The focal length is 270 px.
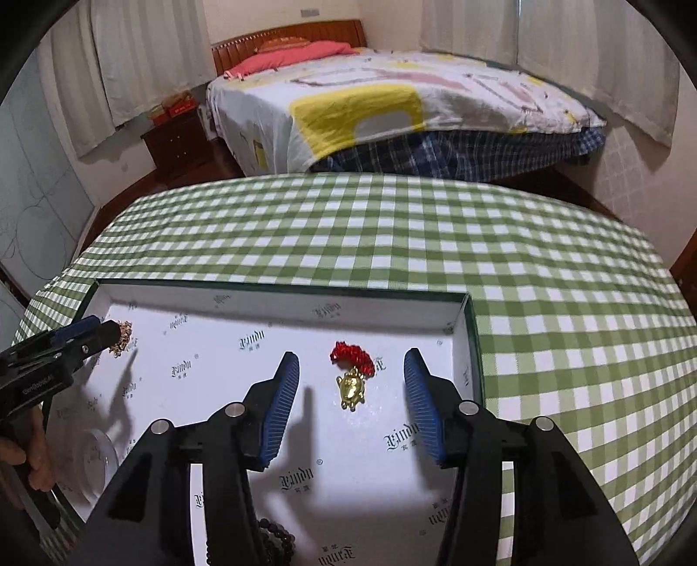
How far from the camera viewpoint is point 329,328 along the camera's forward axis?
0.163m

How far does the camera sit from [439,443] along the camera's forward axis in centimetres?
6.7

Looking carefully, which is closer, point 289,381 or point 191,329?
point 289,381

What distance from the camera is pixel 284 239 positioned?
246 millimetres

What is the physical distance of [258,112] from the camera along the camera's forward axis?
399mm

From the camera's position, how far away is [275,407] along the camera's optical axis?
0.272 ft

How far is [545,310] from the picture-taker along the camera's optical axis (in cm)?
16.0

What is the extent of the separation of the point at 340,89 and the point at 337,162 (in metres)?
0.144

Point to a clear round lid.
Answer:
(98, 462)

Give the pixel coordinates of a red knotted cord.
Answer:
(354, 358)

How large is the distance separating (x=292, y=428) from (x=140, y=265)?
277 millimetres

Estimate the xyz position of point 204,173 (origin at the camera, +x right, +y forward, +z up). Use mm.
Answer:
(-1039, 1538, 825)

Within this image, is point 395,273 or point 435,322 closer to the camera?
point 435,322

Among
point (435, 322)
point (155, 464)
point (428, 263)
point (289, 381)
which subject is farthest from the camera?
point (428, 263)

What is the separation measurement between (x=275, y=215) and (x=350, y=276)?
5.15 inches

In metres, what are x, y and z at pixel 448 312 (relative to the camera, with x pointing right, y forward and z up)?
(0.053, 0.140, -0.012)

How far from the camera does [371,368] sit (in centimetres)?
14.3

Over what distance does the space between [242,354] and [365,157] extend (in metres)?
0.339

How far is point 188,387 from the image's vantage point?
145mm
